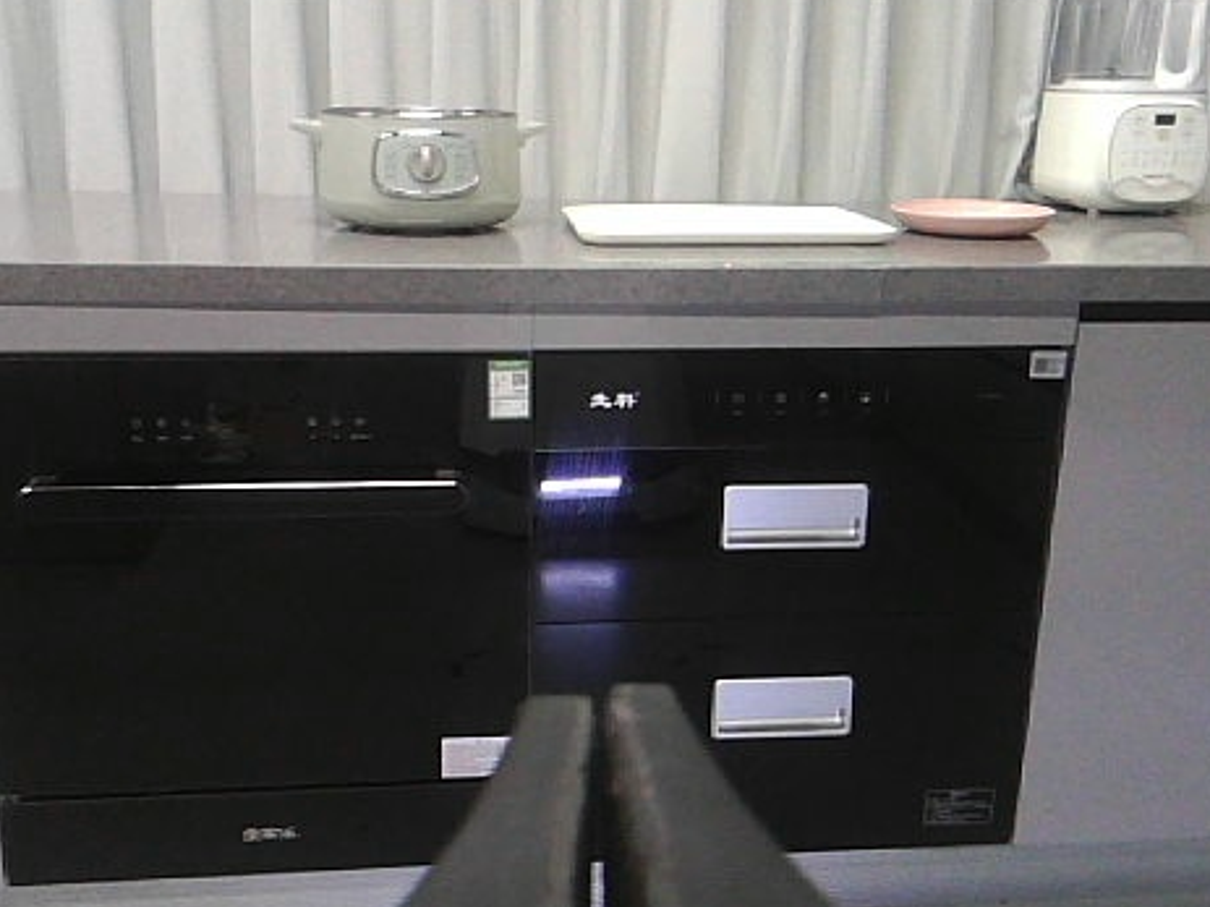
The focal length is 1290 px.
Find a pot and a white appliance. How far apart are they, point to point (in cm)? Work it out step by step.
Pot: at (406, 168), depth ≈ 144.7 cm
White appliance: at (1122, 121), depth ≈ 177.0 cm
Difference across the image ≈ 94.1 cm
Depth difference = 177.0 - 144.7 = 32.3 cm
Distance = √(difference across the image² + depth difference²) = √(94.1² + 32.3²) = 99.5 cm
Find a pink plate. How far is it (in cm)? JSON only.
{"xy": [970, 220], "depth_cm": 164.7}
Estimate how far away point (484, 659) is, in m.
1.445
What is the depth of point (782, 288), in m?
1.349
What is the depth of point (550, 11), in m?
1.842
